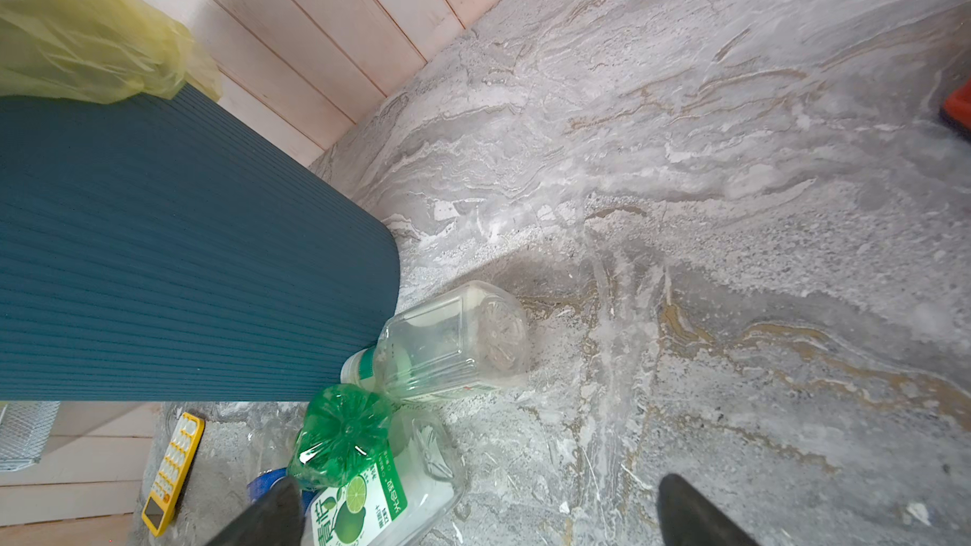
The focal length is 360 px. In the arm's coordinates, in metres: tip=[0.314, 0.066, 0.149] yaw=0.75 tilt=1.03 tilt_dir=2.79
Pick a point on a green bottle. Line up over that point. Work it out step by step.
Green bottle: pixel (340, 436)
Where the gripper would land: (621, 473)
Gap right in the picture ≈ -0.139 m
Gap up in the picture ≈ 0.020 m
Picture right, in the arm's axes = (cos(yaw), sin(yaw)) = (cos(0.75), sin(0.75)) = (0.732, 0.682)
Picture up, in the arm's axes = (-sin(yaw), cos(yaw)) = (-0.682, 0.732)
Move = gap right * picture right + gap up * picture up = -0.139 * (0.732, 0.682) + 0.020 * (-0.682, 0.732) = (-0.115, -0.080) m
New position = tip + move = (0.314, 0.066) + (-0.115, -0.080) = (0.199, -0.014) m
Distance to move = sqrt((-0.115)^2 + (-0.080)^2) = 0.140 m
Lined up already (within 0.02 m)? 0.140 >= 0.02, so no
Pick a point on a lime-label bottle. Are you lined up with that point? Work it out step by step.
Lime-label bottle: pixel (372, 526)
Where the gripper would land: (621, 473)
Gap right in the picture ≈ -0.150 m
Gap up in the picture ≈ -0.030 m
Picture right, in the arm's axes = (cos(yaw), sin(yaw)) = (cos(0.75), sin(0.75)) = (0.732, 0.682)
Picture up, in the arm's axes = (-sin(yaw), cos(yaw)) = (-0.682, 0.732)
Move = gap right * picture right + gap up * picture up = -0.150 * (0.732, 0.682) + (-0.030) * (-0.682, 0.732) = (-0.089, -0.124) m
New position = tip + move = (0.314, 0.066) + (-0.089, -0.124) = (0.225, -0.058) m
Distance to move = sqrt((-0.089)^2 + (-0.124)^2) = 0.153 m
Lined up (within 0.02 m)? 0.153 >= 0.02, so no
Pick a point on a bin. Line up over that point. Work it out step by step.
Bin: pixel (155, 253)
Where the gripper would land: (621, 473)
Gap right in the picture ≈ -0.178 m
Gap up in the picture ≈ 0.104 m
Picture right, in the arm's axes = (cos(yaw), sin(yaw)) = (cos(0.75), sin(0.75)) = (0.732, 0.682)
Picture up, in the arm's axes = (-sin(yaw), cos(yaw)) = (-0.682, 0.732)
Move = gap right * picture right + gap up * picture up = -0.178 * (0.732, 0.682) + 0.104 * (-0.682, 0.732) = (-0.201, -0.045) m
New position = tip + move = (0.314, 0.066) + (-0.201, -0.045) = (0.113, 0.021) m
Distance to move = sqrt((-0.201)^2 + (-0.045)^2) = 0.206 m
Lined up already (within 0.02 m)? 0.206 >= 0.02, so no
